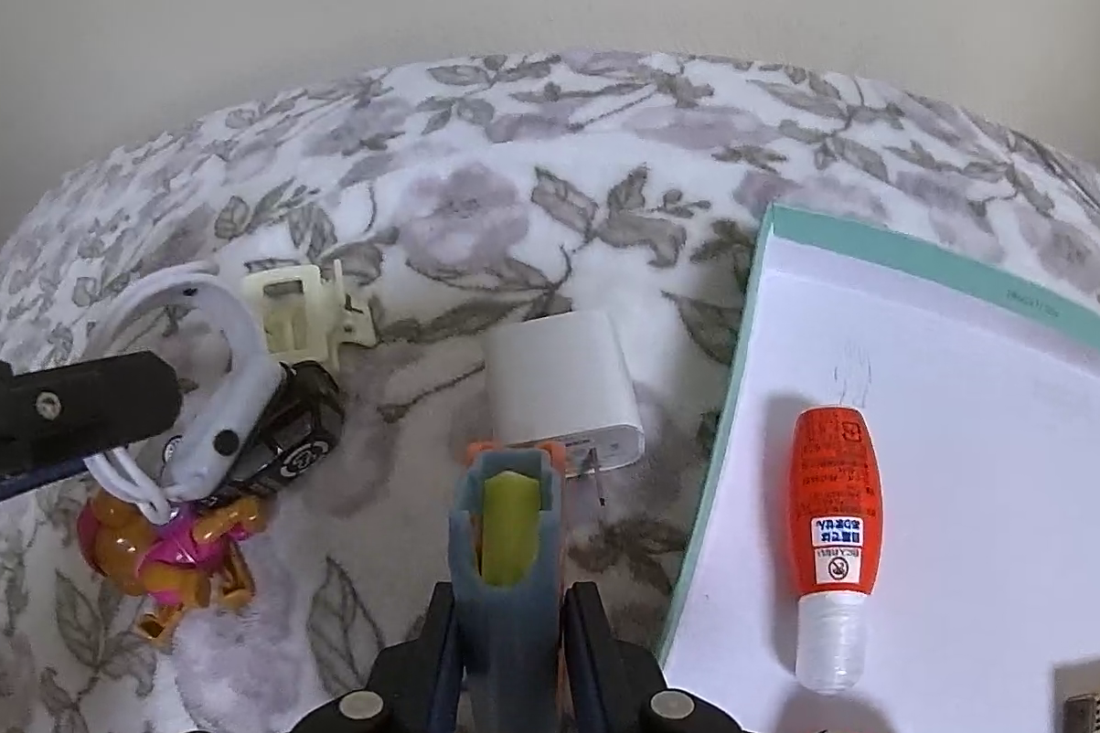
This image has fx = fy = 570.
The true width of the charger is 4.0 cm.
